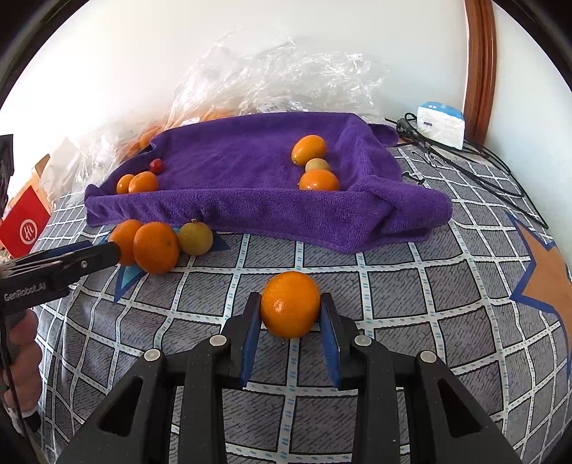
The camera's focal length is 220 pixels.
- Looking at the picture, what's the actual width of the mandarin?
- Close to 2.9 centimeters.
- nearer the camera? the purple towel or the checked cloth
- The checked cloth is the nearer one.
